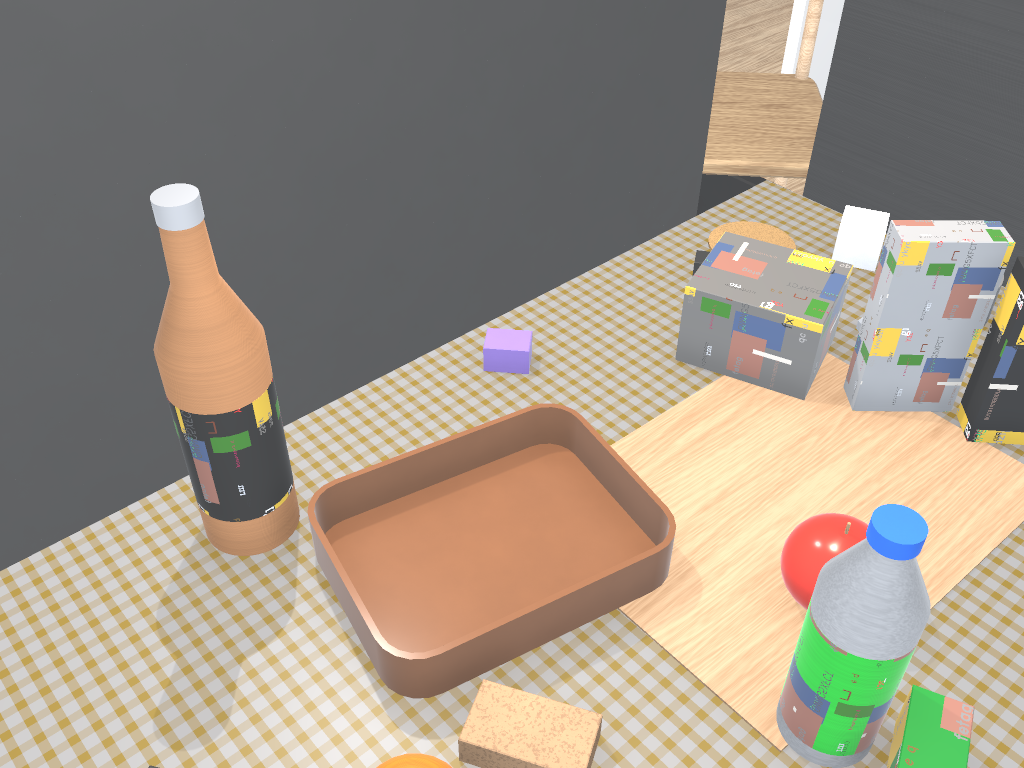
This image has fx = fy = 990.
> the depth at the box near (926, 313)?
84.6 cm
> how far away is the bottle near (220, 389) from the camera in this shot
67.7 cm
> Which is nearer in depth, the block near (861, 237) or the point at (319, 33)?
the point at (319, 33)
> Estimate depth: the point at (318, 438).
89.0 cm
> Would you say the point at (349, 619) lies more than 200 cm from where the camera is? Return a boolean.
false
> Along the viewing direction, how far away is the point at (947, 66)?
114.1 cm
